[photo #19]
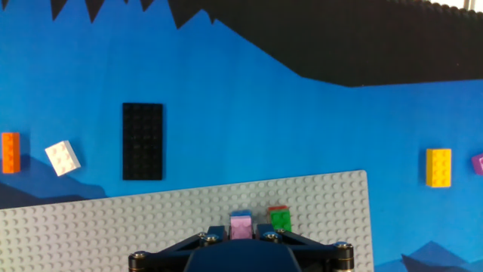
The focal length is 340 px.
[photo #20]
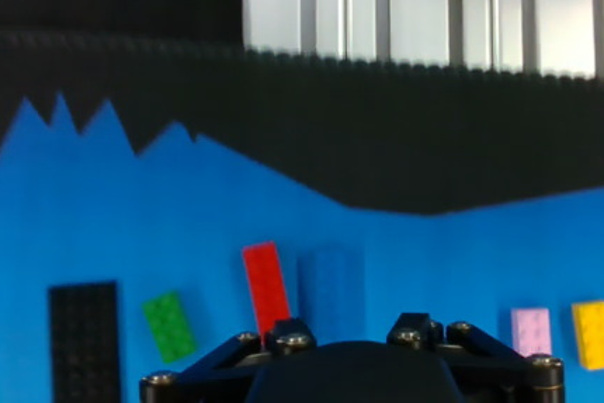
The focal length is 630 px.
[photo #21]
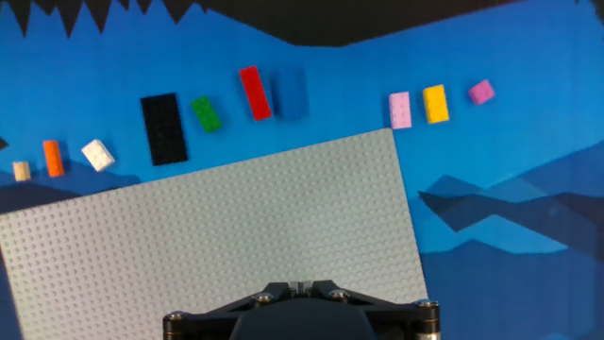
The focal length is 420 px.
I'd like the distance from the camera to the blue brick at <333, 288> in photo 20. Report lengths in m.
0.324 m
